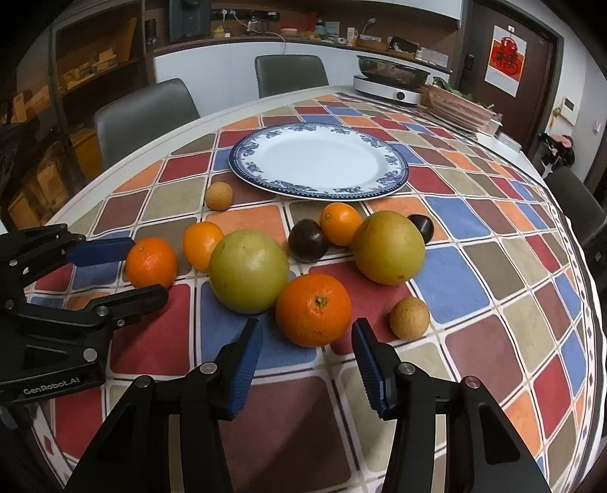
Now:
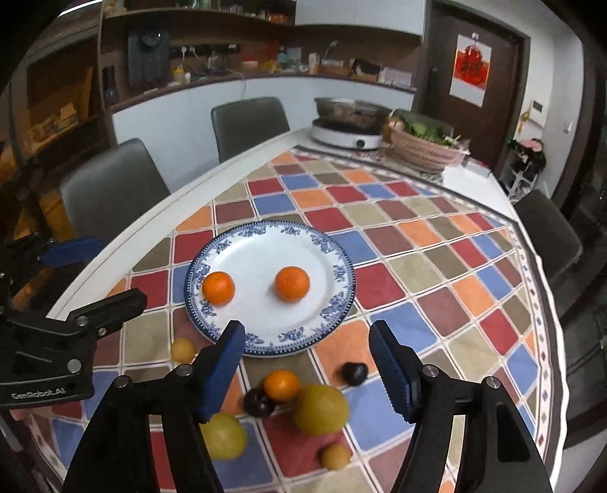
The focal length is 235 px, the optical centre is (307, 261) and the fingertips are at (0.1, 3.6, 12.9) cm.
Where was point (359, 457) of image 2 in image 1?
[434, 331]
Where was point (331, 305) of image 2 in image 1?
[386, 177]
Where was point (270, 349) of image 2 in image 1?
[325, 195]
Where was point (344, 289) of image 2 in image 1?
[398, 169]
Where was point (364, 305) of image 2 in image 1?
[416, 188]
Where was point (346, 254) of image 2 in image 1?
[396, 150]
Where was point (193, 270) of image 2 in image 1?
[240, 145]
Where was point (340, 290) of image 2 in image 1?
[394, 169]
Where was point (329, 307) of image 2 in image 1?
[384, 178]
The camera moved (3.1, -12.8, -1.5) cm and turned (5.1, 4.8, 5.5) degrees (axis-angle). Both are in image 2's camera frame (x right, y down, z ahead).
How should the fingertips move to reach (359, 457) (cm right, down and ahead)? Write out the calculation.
Match in image 1: (434, 331)
Lens distortion: too large to triangulate
Estimated depth ≈ 15.5 cm
Right of the camera ≈ 4.8 cm
Down from the camera ≈ 18.0 cm
From the fingertips = (right, down, depth) - fingertips = (4.8, 18.0, 15.5) - (0.1, 3.6, 12.9) = (4.7, 14.4, 2.6) cm
Between the fingers? no
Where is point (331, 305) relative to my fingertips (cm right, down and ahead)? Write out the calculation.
Match in image 1: (386, 177)
Lens distortion: too large to triangulate
Estimated depth ≈ 26.3 cm
Right of the camera ≈ 2.7 cm
Down from the camera ≈ 5.1 cm
From the fingertips = (right, down, depth) - fingertips = (2.7, 5.1, 26.3) - (0.1, 3.6, 12.9) = (2.6, 1.5, 13.4) cm
Between the fingers? no
